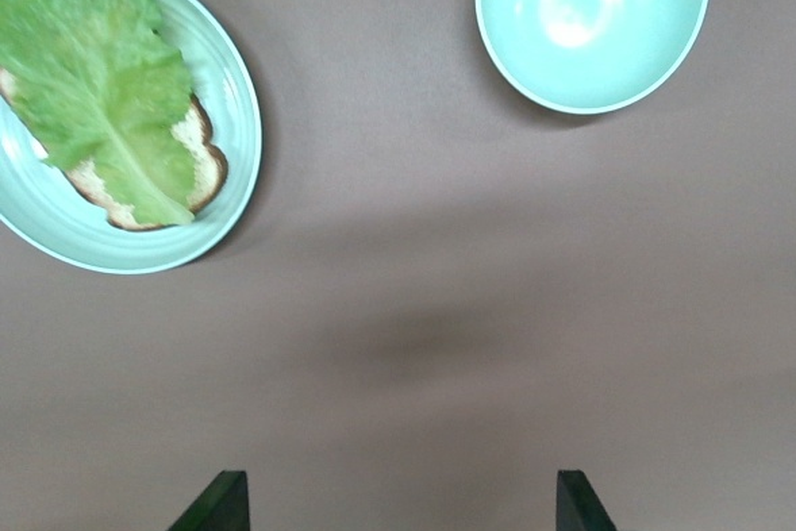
Aligning the fingers with the mint-green bowl at (587, 31), as seen in the wrist camera, takes a vertical move of 21.2 cm up.
In the left-right direction, the mint-green bowl at (587, 31) is displaced from the claw by 10.9 cm to the right.
Ignoring sideways offset, the mint-green bowl at (587, 31) is ahead of the fingertips along the gripper's pointing direction by 19.7 cm.
